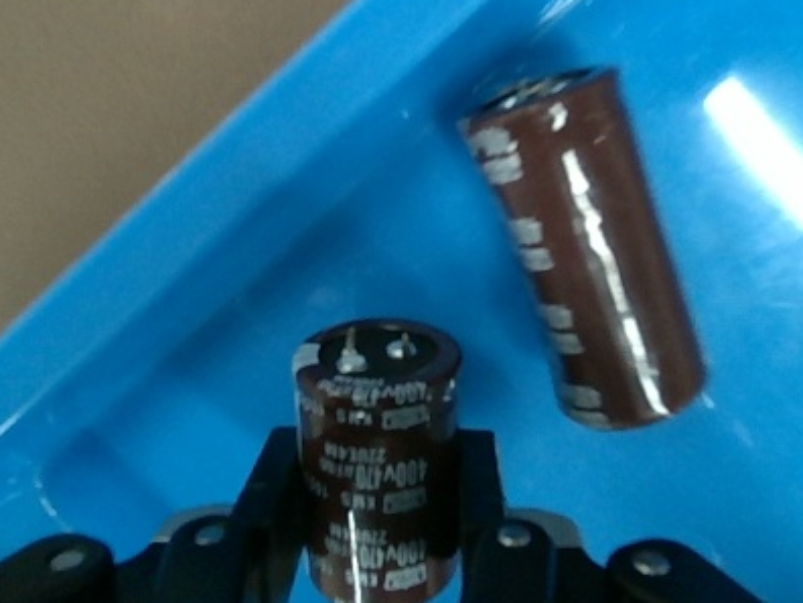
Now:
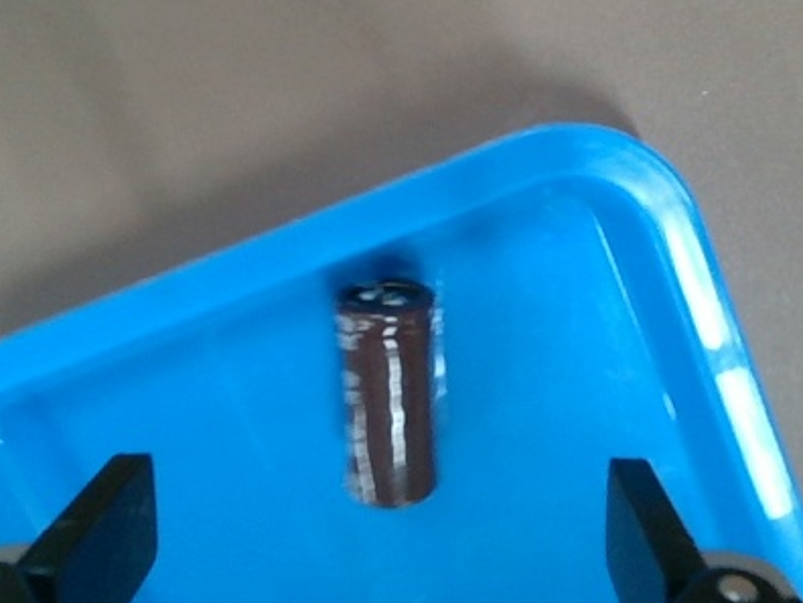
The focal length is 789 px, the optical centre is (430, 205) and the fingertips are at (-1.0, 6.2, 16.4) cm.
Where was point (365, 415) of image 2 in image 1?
[563, 282]
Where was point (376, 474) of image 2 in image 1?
[604, 373]
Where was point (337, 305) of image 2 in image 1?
[470, 126]
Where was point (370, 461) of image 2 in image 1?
[590, 357]
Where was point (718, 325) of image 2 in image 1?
out of view
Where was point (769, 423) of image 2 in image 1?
out of view
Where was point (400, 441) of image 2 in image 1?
[625, 304]
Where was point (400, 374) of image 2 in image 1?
[596, 192]
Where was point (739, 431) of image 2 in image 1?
out of view
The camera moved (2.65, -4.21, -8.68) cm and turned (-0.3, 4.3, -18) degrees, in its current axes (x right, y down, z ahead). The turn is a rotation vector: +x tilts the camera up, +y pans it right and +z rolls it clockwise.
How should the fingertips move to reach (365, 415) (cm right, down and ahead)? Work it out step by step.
Same point in image 1: (563, 282)
Lens distortion: small
Without the rotation = (563, 282) rotated by (0.3, -4.3, 18) degrees = (474, 305)
Shift in y = 305 − 415 = -110 px
Pixels from centre = 305 − 205 = 100 px
Depth = (focal length × move down − pixels from centre × move ahead) / shift = (789 × (-4.21) − 100 × (-8.68)) / (-110) = (-3321.69 − (-868)) / (-110) = -2453.69 / (-110) = 22.3 cm
Right of the camera = (x − centre x) × depth / focal length = (365 − 430) × 22.3 / 789 = -1.8 cm
Down from the camera = (y − centre y) × depth / focal length = (415 − 205) × 22.3 / 789 = 5.9 cm
Offset = (right, down, depth) − fingertips = (-1.8, 5.9, 22.3) − (-1.0, 6.2, 16.4) = (-0.8, -0.3, 5.9) cm
Would closing now pinch that exact spot? no
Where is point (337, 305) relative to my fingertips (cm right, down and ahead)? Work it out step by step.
Same point in image 1: (470, 126)
Lens distortion: small
Without the rotation = (470, 126) rotated by (0.3, -4.3, 18) degrees = (435, 129)
Shift in y = 129 − 305 = -176 px
Pixels from centre = 129 − 205 = -76 px
Depth = (focal length × move down − pixels from centre × move ahead) / shift = (789 × (-4.21) − (-76) × (-8.68)) / (-176) = (-3321.69 − 659.68) / (-176) = -3981.37 / (-176) = 22.6 cm
Right of the camera = (x − centre x) × depth / focal length = (337 − 430) × 22.6 / 789 = -2.7 cm
Down from the camera = (y − centre y) × depth / focal length = (305 − 205) × 22.6 / 789 = 2.9 cm
Offset = (right, down, depth) − fingertips = (-2.7, 2.9, 22.6) − (-1.0, 6.2, 16.4) = (-1.7, -3.3, 6.2) cm
Would closing now pinch that exact spot? no
